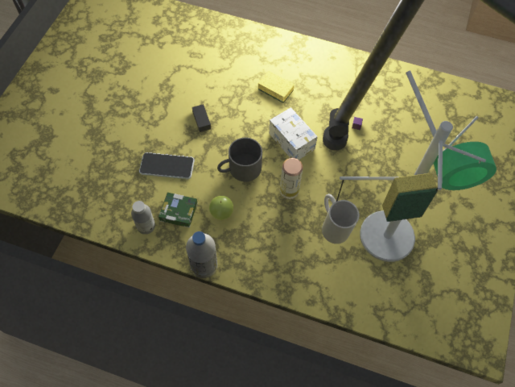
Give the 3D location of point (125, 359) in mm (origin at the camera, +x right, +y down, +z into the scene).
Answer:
(-384, 485, 1639)

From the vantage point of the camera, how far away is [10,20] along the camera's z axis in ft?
9.65

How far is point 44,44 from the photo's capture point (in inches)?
70.31

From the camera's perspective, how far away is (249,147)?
1.57 m

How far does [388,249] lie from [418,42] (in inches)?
70.80

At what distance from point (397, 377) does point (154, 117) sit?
4.340 feet

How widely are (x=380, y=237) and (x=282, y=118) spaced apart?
0.43 metres

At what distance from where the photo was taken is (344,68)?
5.770ft

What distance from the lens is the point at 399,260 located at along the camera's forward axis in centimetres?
145.1

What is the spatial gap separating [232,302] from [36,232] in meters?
0.80

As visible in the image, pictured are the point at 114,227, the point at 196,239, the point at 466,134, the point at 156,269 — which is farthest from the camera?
the point at 156,269

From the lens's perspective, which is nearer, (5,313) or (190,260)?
(190,260)

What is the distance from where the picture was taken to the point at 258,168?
153.1cm

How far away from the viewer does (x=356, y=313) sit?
139.0cm

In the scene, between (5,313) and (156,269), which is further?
(156,269)

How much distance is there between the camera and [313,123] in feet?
5.44

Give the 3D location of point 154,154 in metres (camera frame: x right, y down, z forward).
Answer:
(-0.293, -0.111, 1.589)

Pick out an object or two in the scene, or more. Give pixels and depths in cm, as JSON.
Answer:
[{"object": "mug", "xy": [340, 217], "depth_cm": 134.2}]
